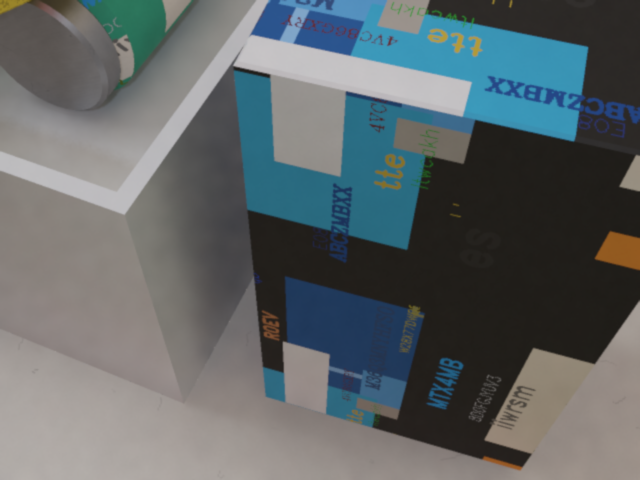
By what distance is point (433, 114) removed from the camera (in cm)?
15.2

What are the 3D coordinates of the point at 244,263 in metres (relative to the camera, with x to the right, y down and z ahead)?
(-0.031, 0.010, 0.308)

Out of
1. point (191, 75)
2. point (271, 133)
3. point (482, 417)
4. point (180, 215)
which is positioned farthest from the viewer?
point (191, 75)

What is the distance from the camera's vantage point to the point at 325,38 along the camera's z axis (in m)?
0.162

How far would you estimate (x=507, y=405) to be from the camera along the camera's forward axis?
0.792 ft

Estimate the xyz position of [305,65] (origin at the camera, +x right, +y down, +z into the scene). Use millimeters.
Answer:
(-3, -36, 157)

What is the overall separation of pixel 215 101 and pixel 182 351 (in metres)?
0.094

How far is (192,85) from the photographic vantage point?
1.279ft

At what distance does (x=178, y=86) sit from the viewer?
389 millimetres

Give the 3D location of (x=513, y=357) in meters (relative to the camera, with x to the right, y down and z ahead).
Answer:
(0.055, 0.034, 0.217)

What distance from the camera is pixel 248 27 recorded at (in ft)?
0.782

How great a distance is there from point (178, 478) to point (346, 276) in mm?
117

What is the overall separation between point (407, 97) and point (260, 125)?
0.036m

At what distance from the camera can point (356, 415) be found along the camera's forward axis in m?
0.283

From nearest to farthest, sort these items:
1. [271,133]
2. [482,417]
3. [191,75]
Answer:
[271,133]
[482,417]
[191,75]

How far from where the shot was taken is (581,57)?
0.160 metres

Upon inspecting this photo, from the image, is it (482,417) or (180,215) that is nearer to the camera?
(180,215)

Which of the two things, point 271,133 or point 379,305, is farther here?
point 379,305

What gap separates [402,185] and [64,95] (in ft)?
0.800

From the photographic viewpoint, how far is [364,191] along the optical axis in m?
0.178

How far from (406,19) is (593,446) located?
0.193 metres

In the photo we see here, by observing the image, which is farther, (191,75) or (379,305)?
(191,75)
